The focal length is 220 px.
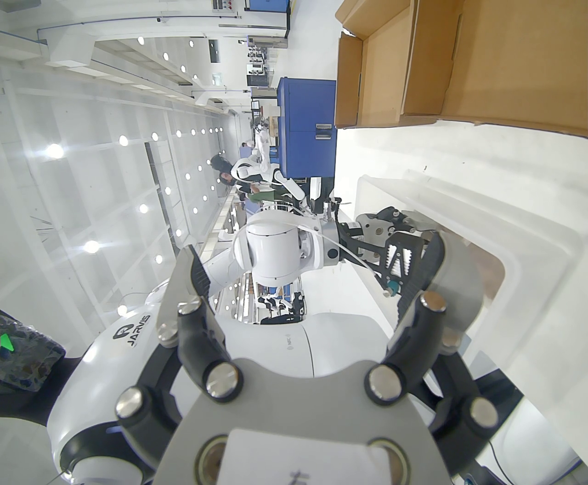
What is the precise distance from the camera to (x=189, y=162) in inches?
273.22

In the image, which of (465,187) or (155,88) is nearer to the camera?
(465,187)

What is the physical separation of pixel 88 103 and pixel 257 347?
5.452 metres

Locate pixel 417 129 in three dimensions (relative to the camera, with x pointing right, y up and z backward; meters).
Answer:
(0.207, 0.179, -0.388)

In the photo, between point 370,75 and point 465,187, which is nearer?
point 465,187

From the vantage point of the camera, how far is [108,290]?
3806 millimetres

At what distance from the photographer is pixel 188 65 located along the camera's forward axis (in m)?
6.249

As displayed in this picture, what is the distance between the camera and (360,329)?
51.2cm

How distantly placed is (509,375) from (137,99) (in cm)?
692.2

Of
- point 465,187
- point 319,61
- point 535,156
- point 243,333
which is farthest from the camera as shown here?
point 319,61

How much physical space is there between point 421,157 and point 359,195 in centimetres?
12.3

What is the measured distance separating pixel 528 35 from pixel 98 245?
17.120ft

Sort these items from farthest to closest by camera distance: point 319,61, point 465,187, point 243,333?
1. point 319,61
2. point 243,333
3. point 465,187

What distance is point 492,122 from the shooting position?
0.224m

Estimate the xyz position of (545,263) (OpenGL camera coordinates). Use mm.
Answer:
(254, -35, -217)

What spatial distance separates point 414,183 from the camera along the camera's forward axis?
0.399 meters

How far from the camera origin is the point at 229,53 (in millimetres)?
6211

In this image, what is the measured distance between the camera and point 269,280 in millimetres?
323

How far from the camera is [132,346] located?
1.113 ft

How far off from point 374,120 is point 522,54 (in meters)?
0.321

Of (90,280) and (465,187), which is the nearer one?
(465,187)

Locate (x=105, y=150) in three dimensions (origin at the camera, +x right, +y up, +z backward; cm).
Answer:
(-372.7, 150.7, -393.5)

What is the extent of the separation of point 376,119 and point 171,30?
5340mm
